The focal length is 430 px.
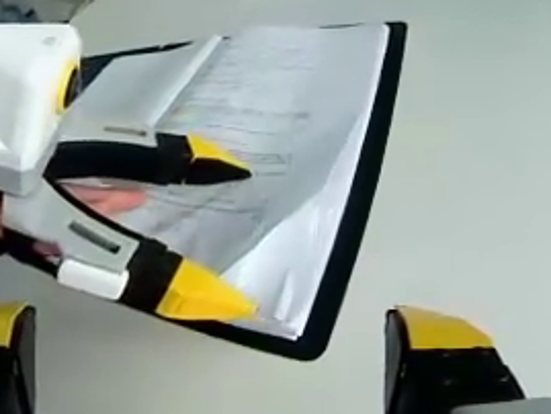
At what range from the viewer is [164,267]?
19.7 cm

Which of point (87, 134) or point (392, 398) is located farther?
point (87, 134)

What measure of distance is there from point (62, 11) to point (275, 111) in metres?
3.57

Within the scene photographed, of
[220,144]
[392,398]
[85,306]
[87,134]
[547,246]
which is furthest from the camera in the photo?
[220,144]

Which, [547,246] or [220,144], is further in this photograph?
[220,144]

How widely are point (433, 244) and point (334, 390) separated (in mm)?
94

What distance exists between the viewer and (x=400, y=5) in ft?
1.33

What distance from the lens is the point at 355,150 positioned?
0.933 ft

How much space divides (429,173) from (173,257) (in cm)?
16.3

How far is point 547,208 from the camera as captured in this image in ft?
0.71

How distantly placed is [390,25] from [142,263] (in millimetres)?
326

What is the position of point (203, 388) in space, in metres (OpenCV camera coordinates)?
(-0.034, 0.097, 0.213)

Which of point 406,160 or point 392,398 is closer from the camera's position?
point 392,398

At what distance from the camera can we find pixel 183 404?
20.9 cm

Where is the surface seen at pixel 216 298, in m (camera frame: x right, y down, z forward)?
(-0.027, 0.044, 0.203)

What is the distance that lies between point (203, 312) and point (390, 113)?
196mm

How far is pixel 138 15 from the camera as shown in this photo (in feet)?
2.08

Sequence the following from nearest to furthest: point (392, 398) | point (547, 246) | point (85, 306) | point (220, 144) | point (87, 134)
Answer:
point (392, 398), point (547, 246), point (87, 134), point (85, 306), point (220, 144)

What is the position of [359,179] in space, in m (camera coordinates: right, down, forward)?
(0.054, -0.017, 0.275)

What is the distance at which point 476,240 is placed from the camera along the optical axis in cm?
22.3

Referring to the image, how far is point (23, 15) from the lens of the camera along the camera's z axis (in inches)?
128.06

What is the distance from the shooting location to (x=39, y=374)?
23.8 cm

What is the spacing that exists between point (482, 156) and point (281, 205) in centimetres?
13.4
